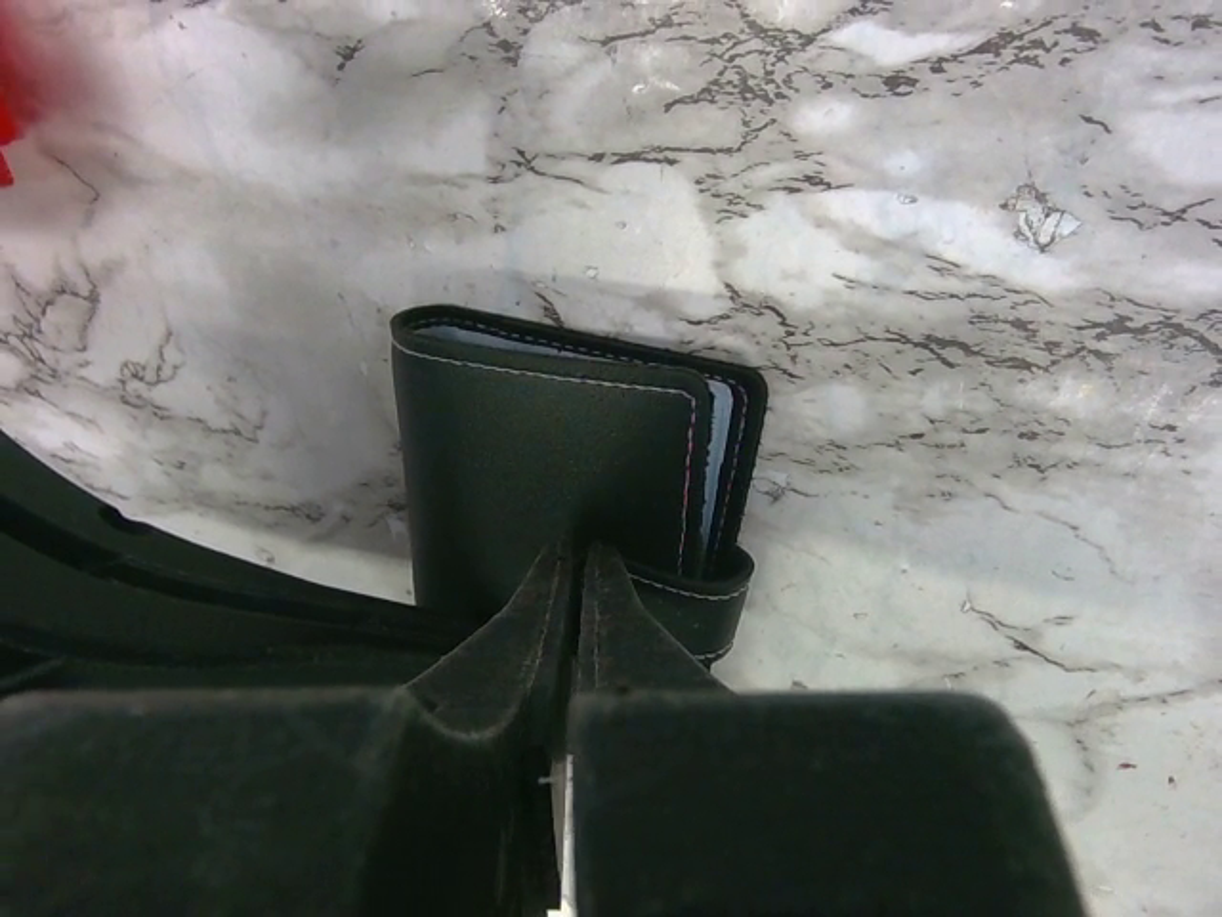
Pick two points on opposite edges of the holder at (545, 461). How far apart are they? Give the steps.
True size ≈ 7.5 cm
Edge pixels: (401, 449), (742, 518)
Size in pixels = √((742 − 401)² + (518 − 449)²) = 348 px
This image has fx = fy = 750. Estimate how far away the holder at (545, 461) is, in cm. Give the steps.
Depth = focal length × true size ÷ size in pixels = 750 × 7.5 ÷ 348 = 16.2 cm
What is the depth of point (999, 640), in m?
0.160
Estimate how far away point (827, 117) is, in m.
0.125
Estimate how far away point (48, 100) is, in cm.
17.4
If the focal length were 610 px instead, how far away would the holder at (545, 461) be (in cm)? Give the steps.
Depth = focal length × true size ÷ size in pixels = 610 × 7.5 ÷ 348 = 13.1 cm
